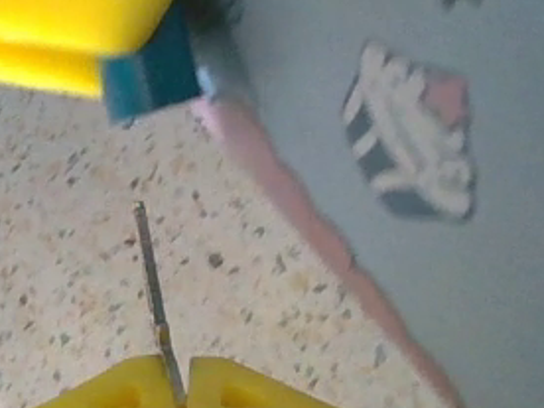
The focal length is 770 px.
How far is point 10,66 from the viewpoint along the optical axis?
3.72 inches

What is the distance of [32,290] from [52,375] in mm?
22

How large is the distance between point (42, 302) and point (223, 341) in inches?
1.94

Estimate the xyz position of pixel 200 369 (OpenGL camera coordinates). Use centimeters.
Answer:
(-0.8, -1.9, -8.9)

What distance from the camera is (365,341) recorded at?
0.17m

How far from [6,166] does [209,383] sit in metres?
0.14

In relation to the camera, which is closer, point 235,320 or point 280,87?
point 280,87

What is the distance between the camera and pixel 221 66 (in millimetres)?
94

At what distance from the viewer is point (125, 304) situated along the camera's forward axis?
0.18 m

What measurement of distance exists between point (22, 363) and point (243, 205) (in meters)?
0.07

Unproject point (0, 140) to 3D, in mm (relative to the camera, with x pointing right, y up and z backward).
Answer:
(-77, 18, -212)

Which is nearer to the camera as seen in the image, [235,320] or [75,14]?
[75,14]

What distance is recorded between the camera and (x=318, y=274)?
0.17 metres

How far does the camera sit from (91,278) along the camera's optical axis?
188 millimetres

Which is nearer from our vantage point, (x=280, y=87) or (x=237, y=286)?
(x=280, y=87)

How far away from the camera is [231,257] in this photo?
180 millimetres

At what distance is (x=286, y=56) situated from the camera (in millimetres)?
83
